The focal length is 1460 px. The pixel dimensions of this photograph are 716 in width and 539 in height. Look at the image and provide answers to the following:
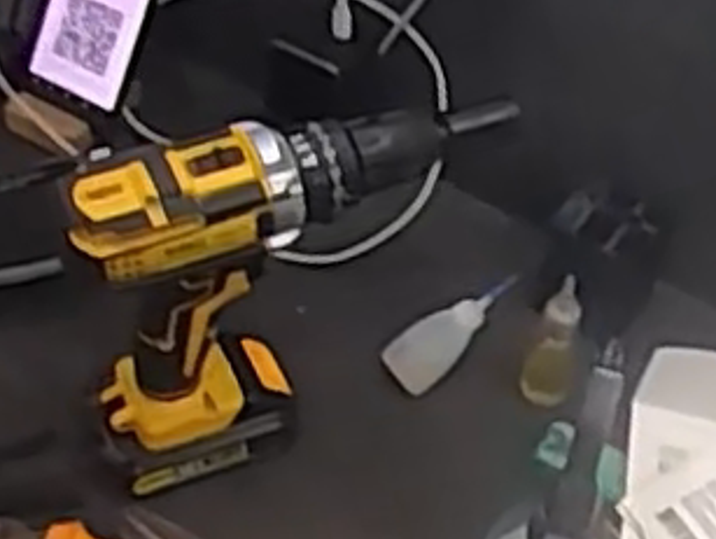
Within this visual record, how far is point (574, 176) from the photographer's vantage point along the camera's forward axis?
86.5cm

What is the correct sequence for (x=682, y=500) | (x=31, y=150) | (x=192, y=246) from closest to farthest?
(x=192, y=246), (x=682, y=500), (x=31, y=150)

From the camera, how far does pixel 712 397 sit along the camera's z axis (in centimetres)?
82.0

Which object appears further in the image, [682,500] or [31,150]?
[31,150]

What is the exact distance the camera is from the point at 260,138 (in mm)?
692

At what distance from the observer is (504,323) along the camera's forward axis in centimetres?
85.2

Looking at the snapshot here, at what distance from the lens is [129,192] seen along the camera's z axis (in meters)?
0.665

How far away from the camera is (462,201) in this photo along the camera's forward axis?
92.6 centimetres

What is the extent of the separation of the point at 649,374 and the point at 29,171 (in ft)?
1.325

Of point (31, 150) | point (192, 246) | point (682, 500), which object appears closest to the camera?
point (192, 246)

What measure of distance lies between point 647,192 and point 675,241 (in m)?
0.034

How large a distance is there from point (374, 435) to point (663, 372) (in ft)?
0.560

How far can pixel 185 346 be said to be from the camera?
0.748 metres

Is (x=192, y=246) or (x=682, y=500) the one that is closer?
(x=192, y=246)

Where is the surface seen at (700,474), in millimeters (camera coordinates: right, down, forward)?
(189, 113, 794)

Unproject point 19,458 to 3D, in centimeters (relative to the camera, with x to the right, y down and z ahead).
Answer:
(-18.4, 10.3, 78.8)

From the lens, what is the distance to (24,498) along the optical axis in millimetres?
790

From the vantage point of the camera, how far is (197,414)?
779 mm

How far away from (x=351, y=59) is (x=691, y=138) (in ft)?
0.648

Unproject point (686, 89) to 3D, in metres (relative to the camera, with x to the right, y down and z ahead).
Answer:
(0.180, -0.098, 0.804)

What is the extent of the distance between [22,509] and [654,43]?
429 millimetres
